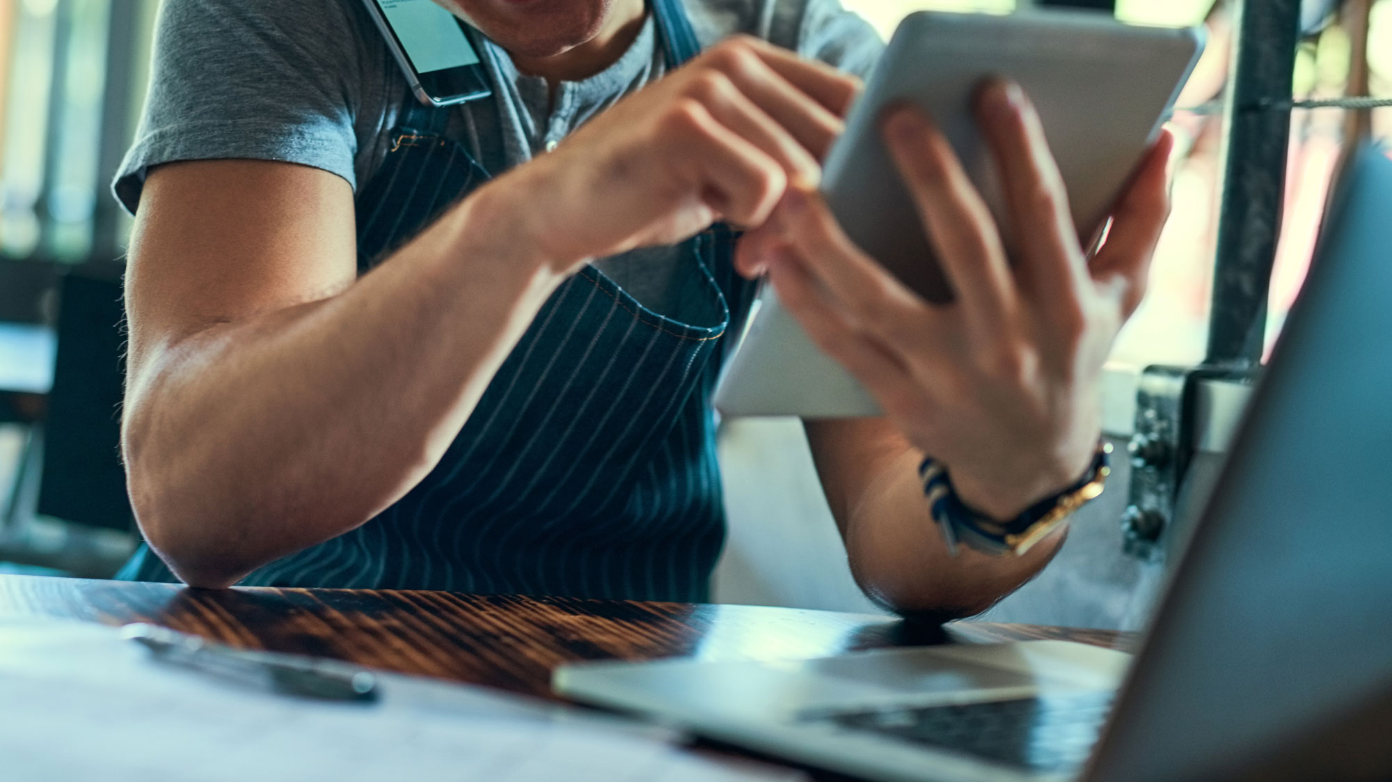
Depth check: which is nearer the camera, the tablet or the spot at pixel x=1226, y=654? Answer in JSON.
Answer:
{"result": "spot at pixel x=1226, y=654"}
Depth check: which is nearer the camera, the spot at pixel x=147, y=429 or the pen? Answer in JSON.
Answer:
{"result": "pen"}
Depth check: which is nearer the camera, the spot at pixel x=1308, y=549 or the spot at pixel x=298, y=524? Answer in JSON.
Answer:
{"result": "spot at pixel x=1308, y=549"}
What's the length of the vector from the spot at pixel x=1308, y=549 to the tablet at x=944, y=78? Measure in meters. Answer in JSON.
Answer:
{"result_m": 0.259}
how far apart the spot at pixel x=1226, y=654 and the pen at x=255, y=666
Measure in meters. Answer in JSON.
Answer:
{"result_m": 0.378}
